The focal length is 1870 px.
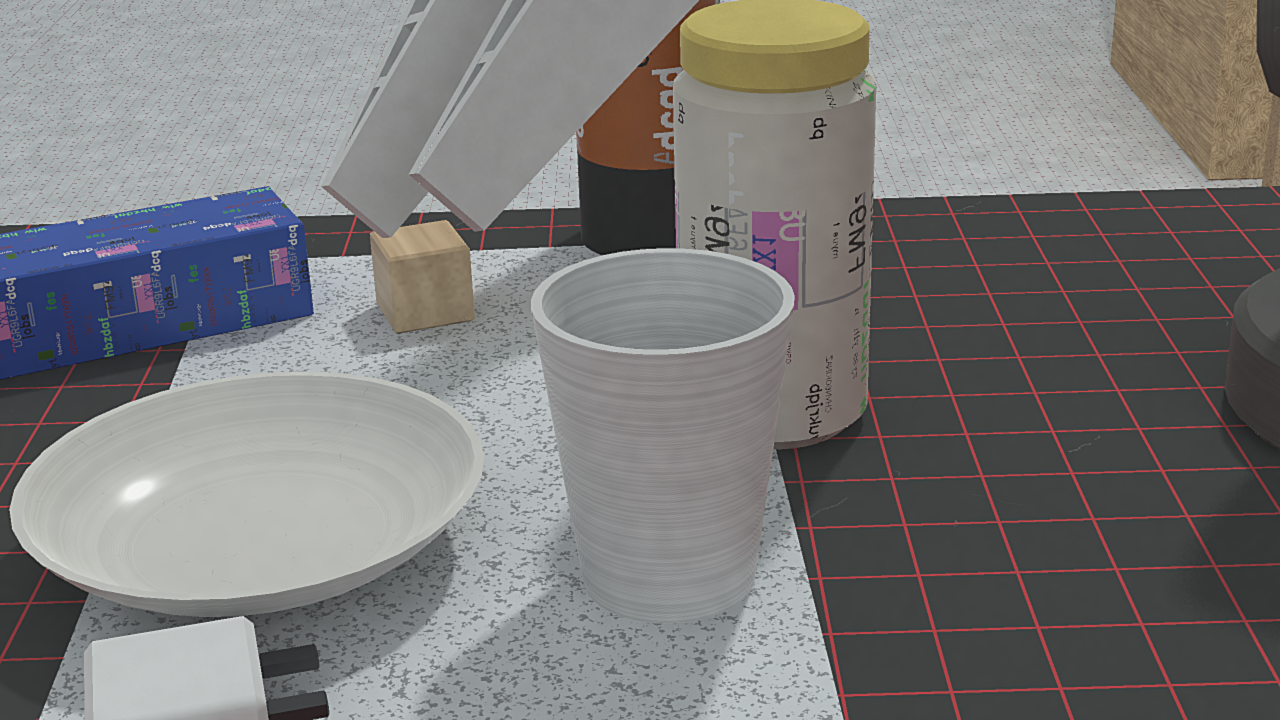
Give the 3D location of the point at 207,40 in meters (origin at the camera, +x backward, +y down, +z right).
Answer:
(-4.391, -0.751, -1.017)

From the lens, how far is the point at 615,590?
1.728 feet

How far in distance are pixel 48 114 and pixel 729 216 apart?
3.589 metres

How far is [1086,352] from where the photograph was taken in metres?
0.680

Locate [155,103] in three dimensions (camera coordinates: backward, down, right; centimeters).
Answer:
(-395.6, -54.3, -102.6)

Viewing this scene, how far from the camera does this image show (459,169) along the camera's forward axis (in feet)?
0.838

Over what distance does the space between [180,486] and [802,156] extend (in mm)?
223

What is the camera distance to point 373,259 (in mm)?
724

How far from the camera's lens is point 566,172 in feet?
11.474

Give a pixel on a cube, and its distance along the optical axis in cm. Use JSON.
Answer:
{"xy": [423, 277], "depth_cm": 70.3}

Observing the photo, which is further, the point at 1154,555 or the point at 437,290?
the point at 437,290

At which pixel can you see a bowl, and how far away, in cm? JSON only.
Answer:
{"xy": [247, 492], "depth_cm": 59.4}

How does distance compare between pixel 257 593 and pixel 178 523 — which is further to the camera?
pixel 178 523

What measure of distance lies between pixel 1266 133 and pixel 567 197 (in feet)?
4.107

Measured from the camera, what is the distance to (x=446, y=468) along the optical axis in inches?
22.81

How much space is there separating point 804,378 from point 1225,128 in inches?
115.03

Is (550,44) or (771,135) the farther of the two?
(771,135)

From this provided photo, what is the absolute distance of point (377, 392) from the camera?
2.010 feet

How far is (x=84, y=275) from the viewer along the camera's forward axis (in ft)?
2.234
